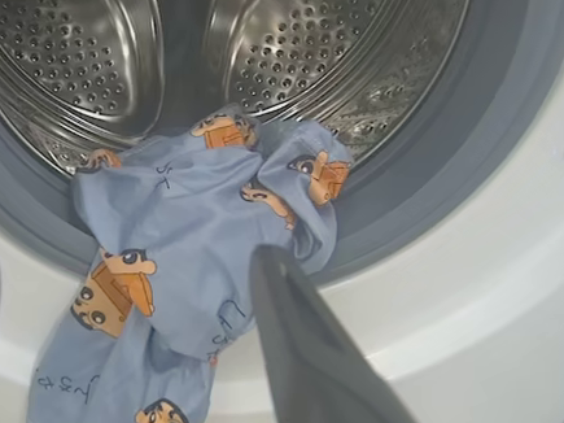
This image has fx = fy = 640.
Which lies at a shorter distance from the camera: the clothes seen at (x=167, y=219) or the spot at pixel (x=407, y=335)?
It looks like the clothes seen at (x=167, y=219) is nearer.
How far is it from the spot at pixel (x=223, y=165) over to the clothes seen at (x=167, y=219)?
roughly 49 mm
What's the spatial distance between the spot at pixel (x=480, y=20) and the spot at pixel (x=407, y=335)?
My estimate is 194 mm.
